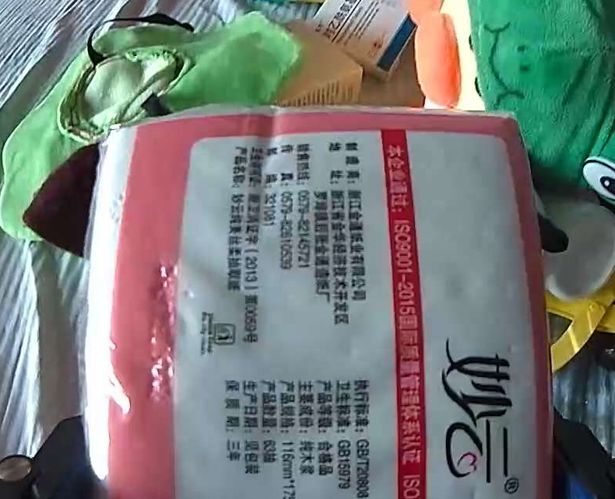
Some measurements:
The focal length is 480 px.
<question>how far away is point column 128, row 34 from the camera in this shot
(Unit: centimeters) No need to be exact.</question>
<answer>About 31 cm.</answer>
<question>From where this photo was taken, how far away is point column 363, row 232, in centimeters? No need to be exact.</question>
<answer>About 8 cm.</answer>
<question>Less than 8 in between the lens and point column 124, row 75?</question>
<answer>No.</answer>
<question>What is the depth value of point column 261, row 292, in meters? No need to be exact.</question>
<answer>About 0.08 m.</answer>
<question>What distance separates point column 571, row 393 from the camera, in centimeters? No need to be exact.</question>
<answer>About 21 cm.</answer>
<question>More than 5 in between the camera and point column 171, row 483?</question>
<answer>No.</answer>
